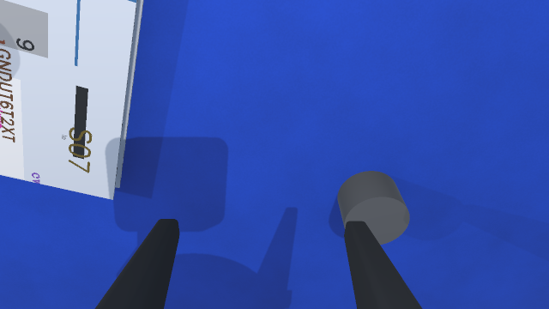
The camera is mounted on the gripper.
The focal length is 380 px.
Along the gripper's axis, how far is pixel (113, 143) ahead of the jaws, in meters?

Roughly 0.060 m.

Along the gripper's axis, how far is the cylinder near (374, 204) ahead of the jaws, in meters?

Roughly 0.050 m.

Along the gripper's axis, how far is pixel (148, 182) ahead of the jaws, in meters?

Roughly 0.070 m.

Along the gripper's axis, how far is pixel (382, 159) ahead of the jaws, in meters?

Roughly 0.071 m.

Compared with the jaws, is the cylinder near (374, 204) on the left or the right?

Right, judging by the image.

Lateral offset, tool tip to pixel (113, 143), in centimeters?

Around 6.6 cm left.

